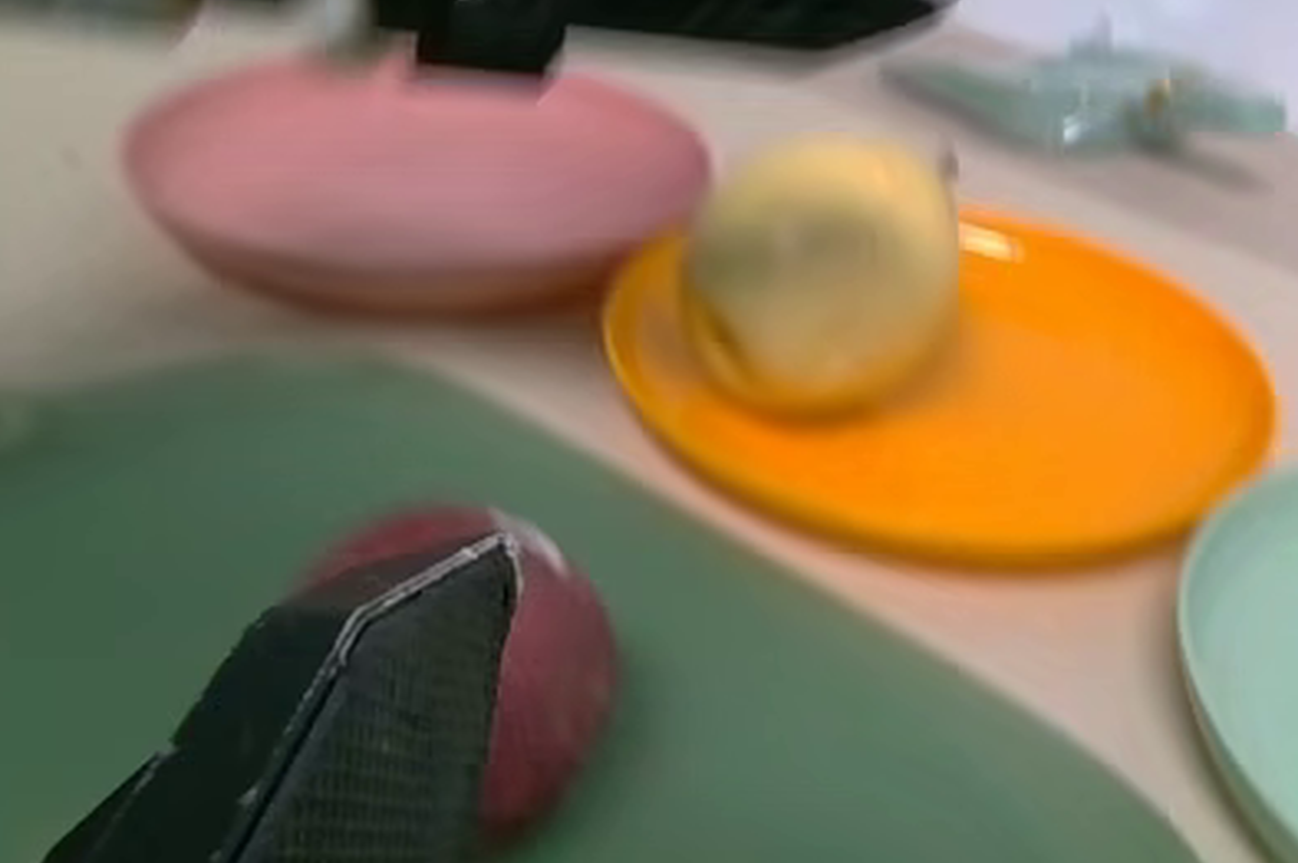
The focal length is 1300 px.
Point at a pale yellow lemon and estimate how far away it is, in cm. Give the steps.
Pixel: (818, 271)
Edge pixels: (683, 275), (957, 275)
Size in pixels = 957 − 683 = 274 px
Real size ≈ 7.2 cm
Depth = focal length × real size ÷ size in pixels = 1300 × 7.2 ÷ 274 = 34.2 cm
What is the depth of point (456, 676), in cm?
8.7
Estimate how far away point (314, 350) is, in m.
0.36
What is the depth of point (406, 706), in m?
0.08
